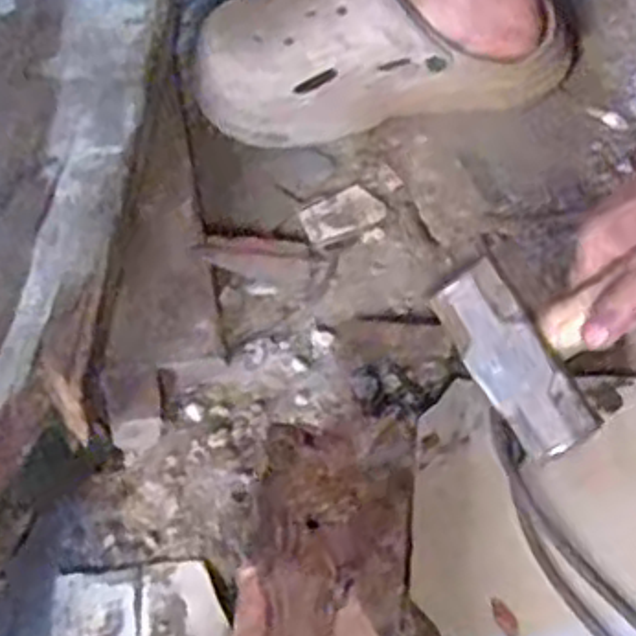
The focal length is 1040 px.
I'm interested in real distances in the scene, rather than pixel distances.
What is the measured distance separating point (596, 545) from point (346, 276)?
0.260m

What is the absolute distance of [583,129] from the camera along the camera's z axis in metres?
0.809

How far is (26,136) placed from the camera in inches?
26.20

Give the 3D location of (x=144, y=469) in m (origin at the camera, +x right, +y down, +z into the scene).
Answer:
(-0.114, 0.100, 0.687)

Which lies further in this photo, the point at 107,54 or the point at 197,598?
the point at 107,54

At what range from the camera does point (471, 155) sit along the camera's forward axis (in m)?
0.777

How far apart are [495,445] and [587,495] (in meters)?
0.064

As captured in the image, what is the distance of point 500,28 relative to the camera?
749mm

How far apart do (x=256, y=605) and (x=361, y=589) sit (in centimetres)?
5.4

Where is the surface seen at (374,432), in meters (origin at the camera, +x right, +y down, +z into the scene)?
(0.032, 0.065, 0.581)

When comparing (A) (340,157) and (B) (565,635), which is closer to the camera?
(B) (565,635)

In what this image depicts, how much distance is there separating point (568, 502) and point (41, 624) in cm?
33.0

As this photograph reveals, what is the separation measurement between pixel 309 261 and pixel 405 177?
10.3cm

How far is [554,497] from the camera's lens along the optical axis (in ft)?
2.074

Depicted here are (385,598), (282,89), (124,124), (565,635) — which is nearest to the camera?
(385,598)

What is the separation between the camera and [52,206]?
638 mm

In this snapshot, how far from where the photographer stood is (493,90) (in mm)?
790

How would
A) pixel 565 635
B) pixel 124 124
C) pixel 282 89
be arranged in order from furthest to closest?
pixel 282 89
pixel 124 124
pixel 565 635

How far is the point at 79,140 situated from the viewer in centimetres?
67.0

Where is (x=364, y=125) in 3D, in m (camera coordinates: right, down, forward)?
(0.036, -0.142, 0.798)

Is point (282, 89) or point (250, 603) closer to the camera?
point (250, 603)

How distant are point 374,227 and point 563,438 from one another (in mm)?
251

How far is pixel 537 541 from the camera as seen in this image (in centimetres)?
61.7
